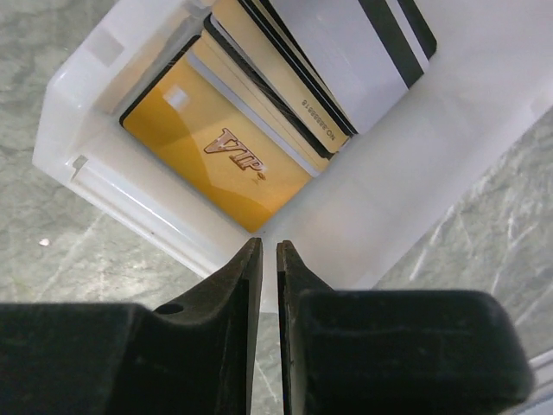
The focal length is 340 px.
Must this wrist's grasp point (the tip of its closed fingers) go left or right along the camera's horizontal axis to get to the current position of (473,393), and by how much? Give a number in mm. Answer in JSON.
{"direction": "right", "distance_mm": 19}

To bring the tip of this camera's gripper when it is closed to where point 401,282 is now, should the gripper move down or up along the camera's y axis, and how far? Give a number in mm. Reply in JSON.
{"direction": "down", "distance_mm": 38}

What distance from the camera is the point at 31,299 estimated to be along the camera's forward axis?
0.587ft

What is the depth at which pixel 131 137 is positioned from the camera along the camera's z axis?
0.158m

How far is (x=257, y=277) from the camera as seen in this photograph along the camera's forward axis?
0.446 feet

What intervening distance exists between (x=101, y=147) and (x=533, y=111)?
0.170m

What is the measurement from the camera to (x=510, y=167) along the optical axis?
0.229 m

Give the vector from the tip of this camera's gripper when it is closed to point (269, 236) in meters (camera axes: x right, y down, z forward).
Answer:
(-0.005, 0.001, 0.050)

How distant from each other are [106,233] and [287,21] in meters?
0.137

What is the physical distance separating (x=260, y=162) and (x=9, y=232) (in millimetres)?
128

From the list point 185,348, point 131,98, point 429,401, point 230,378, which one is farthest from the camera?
point 131,98

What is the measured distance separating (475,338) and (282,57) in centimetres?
14.6

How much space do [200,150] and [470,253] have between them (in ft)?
0.672

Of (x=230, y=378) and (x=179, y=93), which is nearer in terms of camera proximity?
(x=230, y=378)

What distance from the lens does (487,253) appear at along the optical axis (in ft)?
0.823

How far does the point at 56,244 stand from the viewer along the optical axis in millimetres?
173

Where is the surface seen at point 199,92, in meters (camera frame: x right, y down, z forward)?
(-0.038, -0.051, 0.153)

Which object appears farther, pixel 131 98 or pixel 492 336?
pixel 131 98

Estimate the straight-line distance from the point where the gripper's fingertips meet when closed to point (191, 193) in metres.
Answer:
0.052

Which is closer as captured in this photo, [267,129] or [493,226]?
[267,129]

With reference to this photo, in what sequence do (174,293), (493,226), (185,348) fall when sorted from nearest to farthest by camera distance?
(185,348)
(174,293)
(493,226)

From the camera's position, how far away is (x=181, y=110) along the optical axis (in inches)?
6.07

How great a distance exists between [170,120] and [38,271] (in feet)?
0.352

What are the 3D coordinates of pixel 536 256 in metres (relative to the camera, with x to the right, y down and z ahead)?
(0.200, 0.040, 0.265)

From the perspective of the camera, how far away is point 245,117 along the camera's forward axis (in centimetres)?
16.1

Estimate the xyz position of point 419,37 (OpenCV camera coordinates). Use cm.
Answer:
(6.9, -8.5, 17.0)

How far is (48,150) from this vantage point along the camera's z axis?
119 mm
